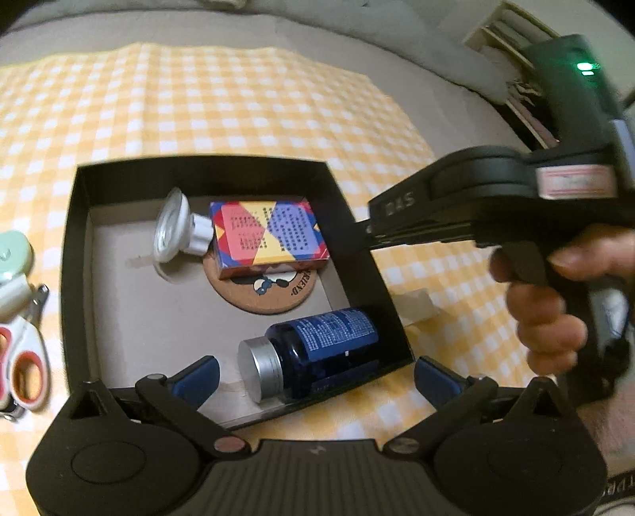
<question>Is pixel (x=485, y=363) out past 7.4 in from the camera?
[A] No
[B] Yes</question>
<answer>[B]</answer>
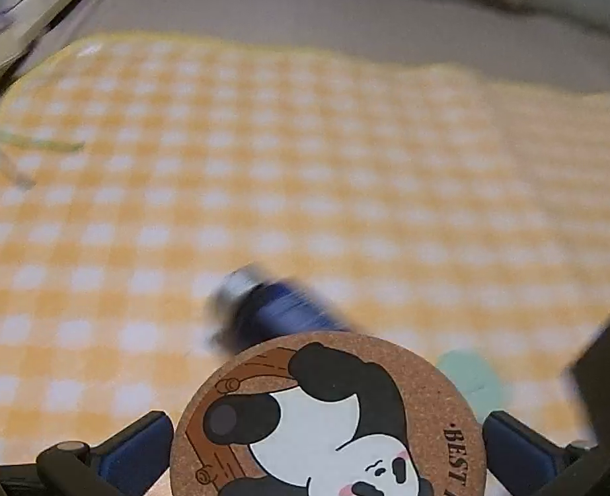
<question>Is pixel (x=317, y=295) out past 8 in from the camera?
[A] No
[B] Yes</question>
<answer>[B]</answer>
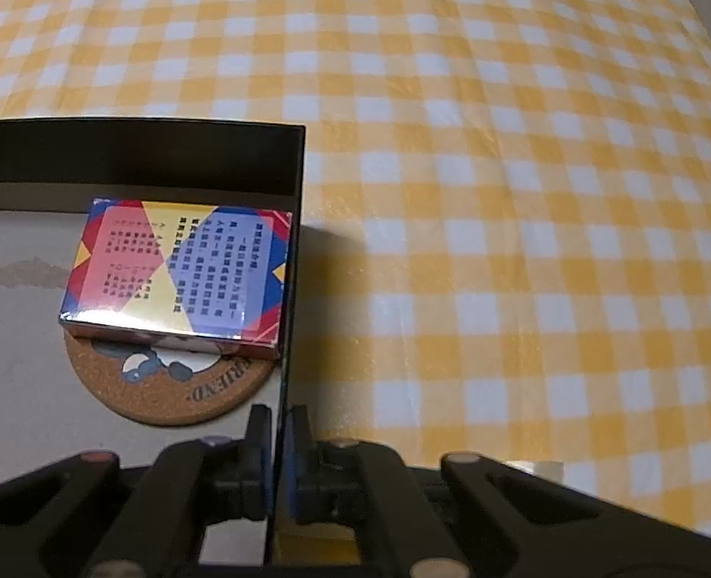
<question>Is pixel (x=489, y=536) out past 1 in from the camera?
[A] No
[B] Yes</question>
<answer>[B]</answer>
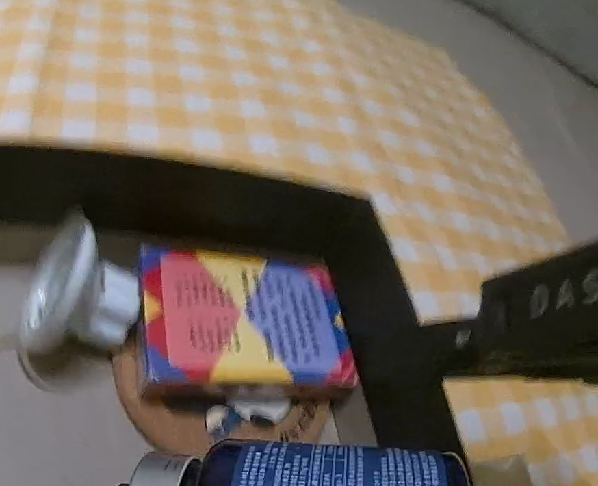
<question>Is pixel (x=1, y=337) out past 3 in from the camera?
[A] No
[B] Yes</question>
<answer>[B]</answer>
